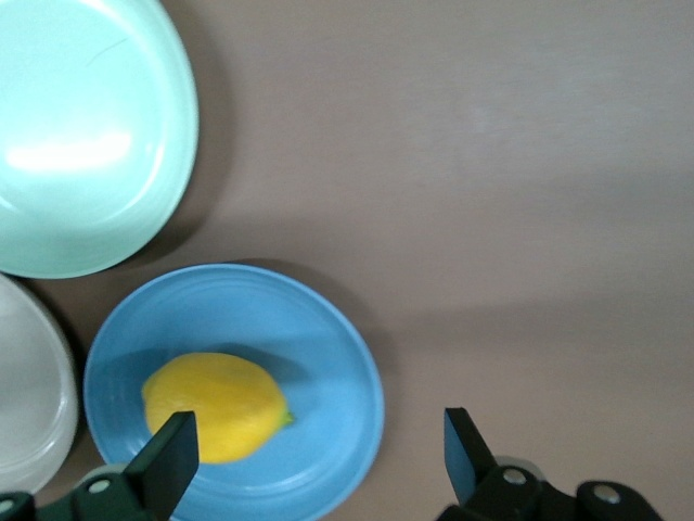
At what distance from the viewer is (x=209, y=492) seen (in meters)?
0.31

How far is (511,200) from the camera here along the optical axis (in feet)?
0.86

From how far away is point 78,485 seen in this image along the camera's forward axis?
10.4 cm

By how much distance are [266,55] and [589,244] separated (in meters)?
0.23

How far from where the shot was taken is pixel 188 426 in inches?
5.53

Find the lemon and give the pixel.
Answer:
(213, 403)

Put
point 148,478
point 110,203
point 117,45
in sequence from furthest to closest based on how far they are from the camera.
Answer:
point 110,203, point 117,45, point 148,478

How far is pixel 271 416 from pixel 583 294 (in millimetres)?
213

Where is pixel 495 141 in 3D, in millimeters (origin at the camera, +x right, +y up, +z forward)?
(89, 74, 255)

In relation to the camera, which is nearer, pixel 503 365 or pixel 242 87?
pixel 242 87

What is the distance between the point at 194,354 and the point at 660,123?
319 mm

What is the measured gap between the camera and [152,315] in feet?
0.90

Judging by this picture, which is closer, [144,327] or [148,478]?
[148,478]

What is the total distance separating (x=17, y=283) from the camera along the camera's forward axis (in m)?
0.27

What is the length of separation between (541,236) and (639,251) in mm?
63

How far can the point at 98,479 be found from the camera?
105mm

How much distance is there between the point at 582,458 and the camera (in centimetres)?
29.4

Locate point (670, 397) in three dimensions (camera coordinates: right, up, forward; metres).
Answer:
(0.218, -0.092, 0.282)

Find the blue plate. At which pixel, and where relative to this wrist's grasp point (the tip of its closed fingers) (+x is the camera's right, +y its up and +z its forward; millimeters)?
(320, 347), offset (-8, 4, 112)
